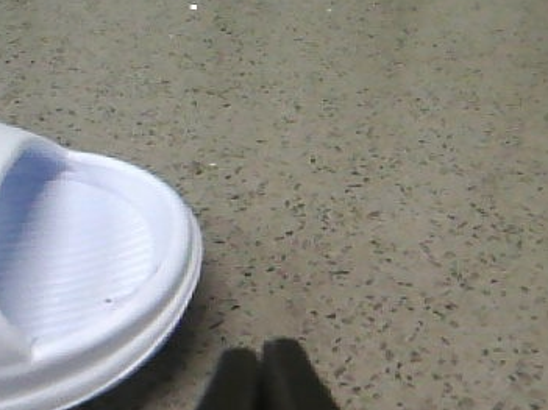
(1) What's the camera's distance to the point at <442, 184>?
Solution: 27.2 cm
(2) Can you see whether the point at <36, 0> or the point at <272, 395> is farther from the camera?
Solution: The point at <36, 0>
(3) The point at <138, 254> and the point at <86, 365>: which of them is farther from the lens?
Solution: The point at <138, 254>
